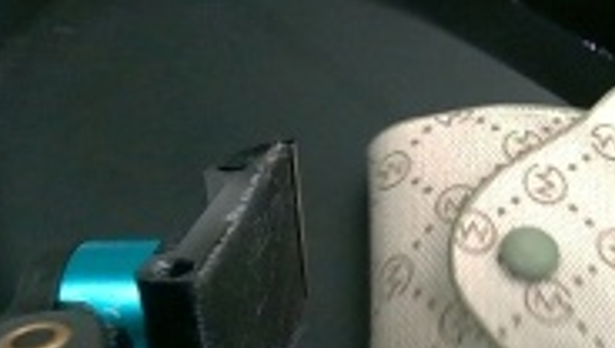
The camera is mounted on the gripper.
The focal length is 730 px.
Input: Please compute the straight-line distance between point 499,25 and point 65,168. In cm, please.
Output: 11.3 cm
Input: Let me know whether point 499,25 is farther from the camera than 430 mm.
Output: no
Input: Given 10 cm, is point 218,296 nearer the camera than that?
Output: yes
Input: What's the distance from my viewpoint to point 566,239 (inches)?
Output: 4.8 in
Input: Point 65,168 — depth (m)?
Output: 0.180 m
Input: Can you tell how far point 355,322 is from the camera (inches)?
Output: 6.0 in
